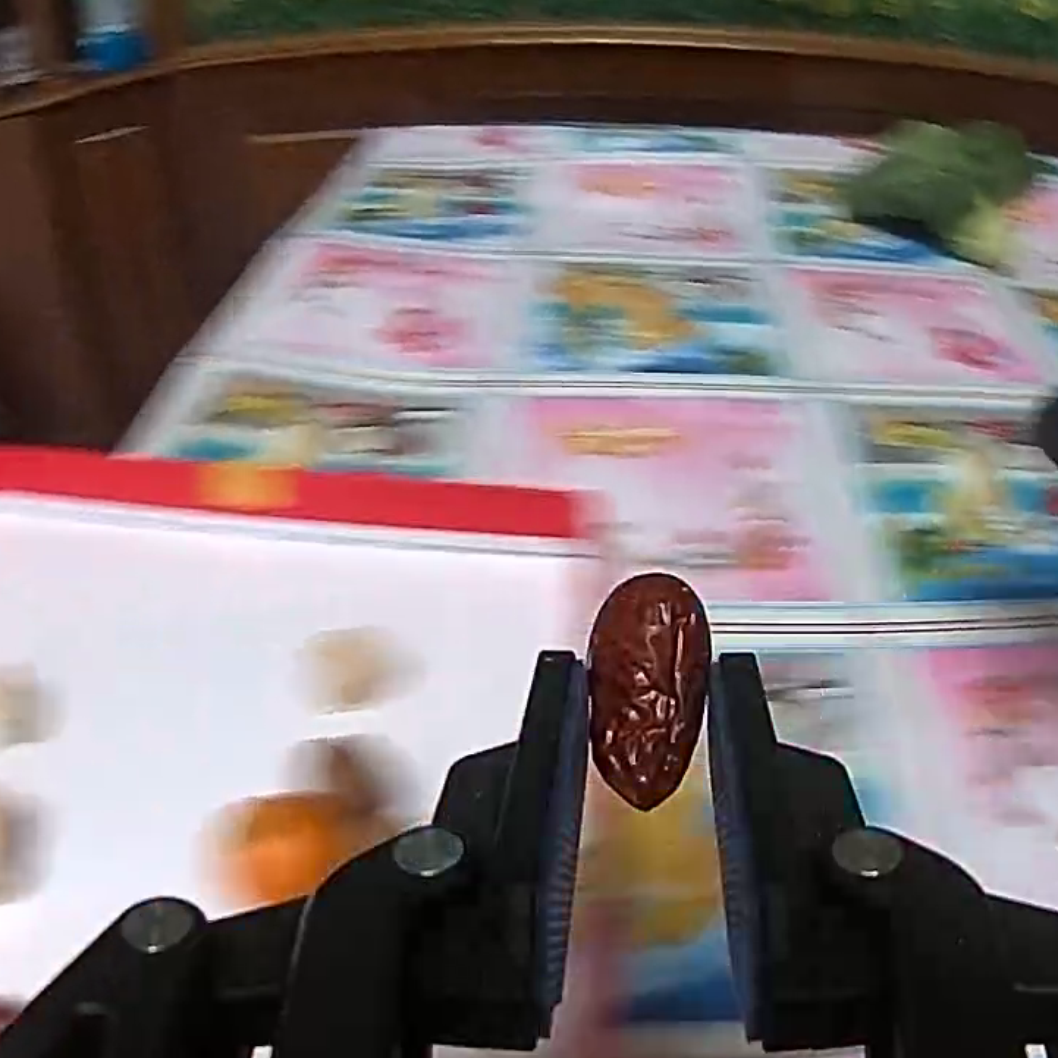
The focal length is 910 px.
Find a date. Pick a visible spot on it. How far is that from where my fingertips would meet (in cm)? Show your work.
Where the fingertips would meet: at (645, 679), depth ≈ 13.1 cm
Date: at (652, 640), depth ≈ 11.9 cm
Ahead = object depth − fingertip depth = 11.9 − 13.1 = -1.2 cm
Right of the fingertips ≈ 0.1 cm
Down from the fingertips ≈ -0.8 cm
Distance = √(ahead² + right² + down²) = √((-1.2)² + 0.1² + (-0.8)²) = 1.4 cm
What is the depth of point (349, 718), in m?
0.248
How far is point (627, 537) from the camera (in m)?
0.334
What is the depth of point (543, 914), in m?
0.073
